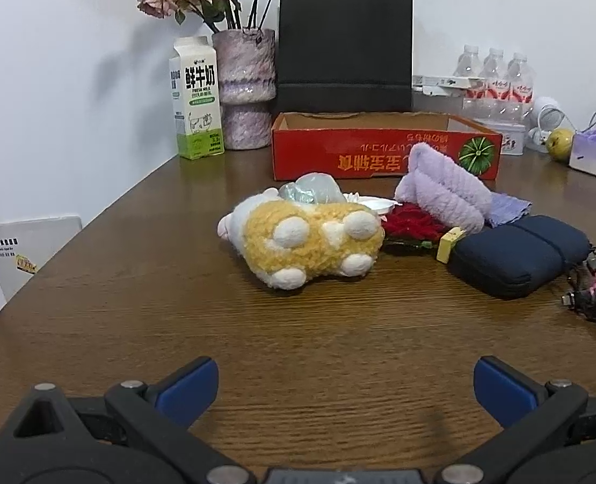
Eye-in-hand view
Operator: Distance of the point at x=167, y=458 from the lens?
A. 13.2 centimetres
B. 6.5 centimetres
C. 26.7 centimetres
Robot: B
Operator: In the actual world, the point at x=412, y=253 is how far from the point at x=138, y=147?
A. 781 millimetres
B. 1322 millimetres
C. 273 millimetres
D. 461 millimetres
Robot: A
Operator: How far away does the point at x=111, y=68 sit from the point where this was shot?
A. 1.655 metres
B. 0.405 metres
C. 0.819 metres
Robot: C
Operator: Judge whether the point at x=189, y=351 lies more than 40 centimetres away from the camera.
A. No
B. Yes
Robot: A
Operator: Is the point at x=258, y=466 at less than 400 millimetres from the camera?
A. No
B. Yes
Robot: B
